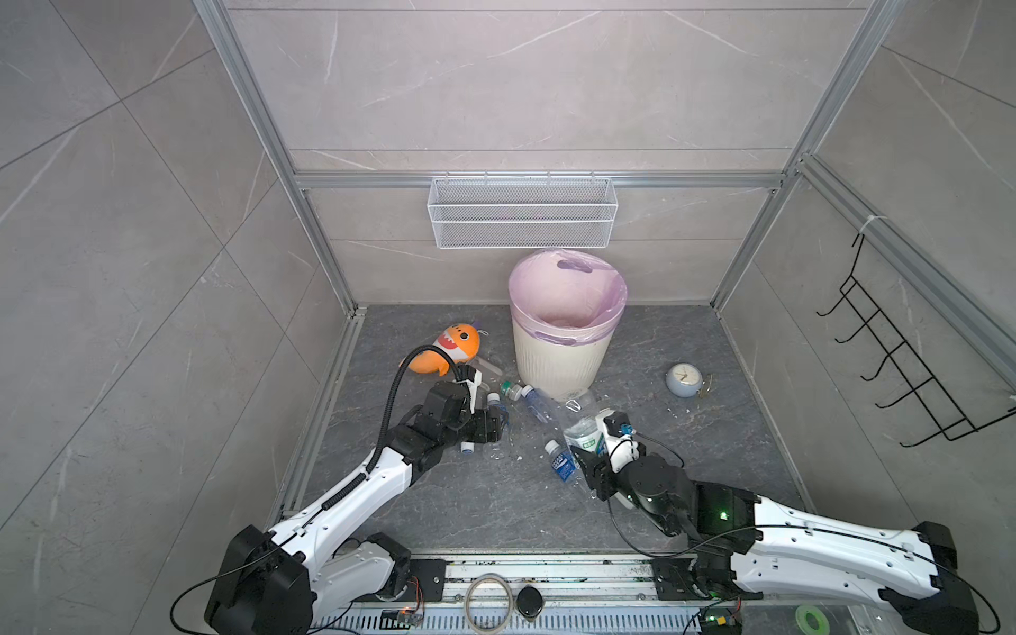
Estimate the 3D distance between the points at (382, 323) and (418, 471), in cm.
69.9
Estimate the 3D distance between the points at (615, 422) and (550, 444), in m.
0.331
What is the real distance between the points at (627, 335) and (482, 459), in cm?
56.4
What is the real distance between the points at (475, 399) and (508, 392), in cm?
24.6
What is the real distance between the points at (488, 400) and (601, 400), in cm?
29.9
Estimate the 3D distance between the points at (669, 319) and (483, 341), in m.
0.580
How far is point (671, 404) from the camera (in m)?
1.006
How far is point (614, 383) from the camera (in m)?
1.044
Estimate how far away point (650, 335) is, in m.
1.151
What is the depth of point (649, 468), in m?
0.523
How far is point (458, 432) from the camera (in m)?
0.685
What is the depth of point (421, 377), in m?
1.050
